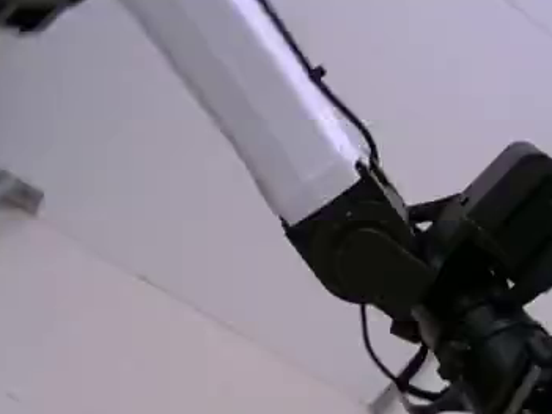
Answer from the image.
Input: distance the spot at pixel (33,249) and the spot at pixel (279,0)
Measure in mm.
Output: 461
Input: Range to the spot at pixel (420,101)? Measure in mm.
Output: 848
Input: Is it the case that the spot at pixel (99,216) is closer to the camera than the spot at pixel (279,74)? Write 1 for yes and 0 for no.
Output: 0
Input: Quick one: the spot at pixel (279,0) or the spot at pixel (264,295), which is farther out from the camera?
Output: spot at pixel (264,295)
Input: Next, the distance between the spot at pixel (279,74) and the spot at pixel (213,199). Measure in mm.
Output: 596
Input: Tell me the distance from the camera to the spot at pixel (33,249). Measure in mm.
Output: 840
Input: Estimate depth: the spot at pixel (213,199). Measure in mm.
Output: 899
